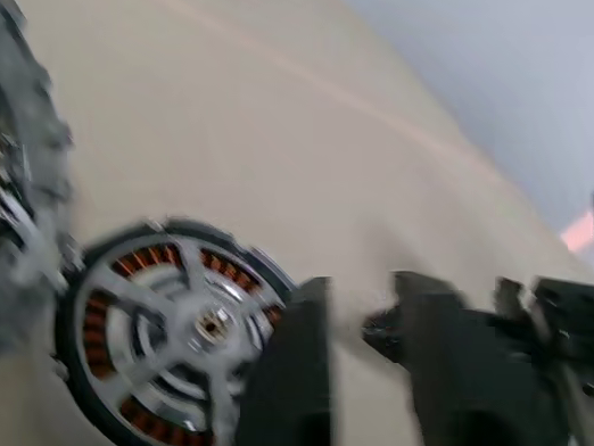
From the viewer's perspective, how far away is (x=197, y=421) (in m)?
0.128

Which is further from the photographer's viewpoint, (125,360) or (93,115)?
(93,115)

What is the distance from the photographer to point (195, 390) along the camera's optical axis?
0.133 meters

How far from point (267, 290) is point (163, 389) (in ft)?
0.186

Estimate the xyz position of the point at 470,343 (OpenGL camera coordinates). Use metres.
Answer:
(0.031, -0.021, -0.077)

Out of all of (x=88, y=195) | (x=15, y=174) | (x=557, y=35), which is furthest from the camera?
(x=557, y=35)

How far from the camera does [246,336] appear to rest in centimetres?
15.4

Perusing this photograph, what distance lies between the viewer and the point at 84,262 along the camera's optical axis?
0.458 ft

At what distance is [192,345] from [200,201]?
3.84 inches

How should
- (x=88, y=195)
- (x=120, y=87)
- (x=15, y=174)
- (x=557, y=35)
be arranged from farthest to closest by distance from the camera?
(x=557, y=35)
(x=120, y=87)
(x=88, y=195)
(x=15, y=174)

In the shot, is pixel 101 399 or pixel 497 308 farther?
pixel 497 308

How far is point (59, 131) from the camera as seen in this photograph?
13.5 centimetres

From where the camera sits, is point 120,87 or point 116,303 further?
point 120,87

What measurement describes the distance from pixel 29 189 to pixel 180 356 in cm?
6.3

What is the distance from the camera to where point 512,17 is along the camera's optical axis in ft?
2.317

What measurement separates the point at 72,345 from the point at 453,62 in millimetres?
793

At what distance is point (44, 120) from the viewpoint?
0.130 meters

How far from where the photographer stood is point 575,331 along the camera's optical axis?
167 mm

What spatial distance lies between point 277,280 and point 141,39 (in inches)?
7.72

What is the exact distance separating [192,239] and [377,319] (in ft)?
0.290

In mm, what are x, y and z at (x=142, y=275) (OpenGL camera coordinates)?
(-50, -18, -148)

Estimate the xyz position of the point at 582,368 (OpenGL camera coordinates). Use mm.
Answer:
(109, -55, -163)

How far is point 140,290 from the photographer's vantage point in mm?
143
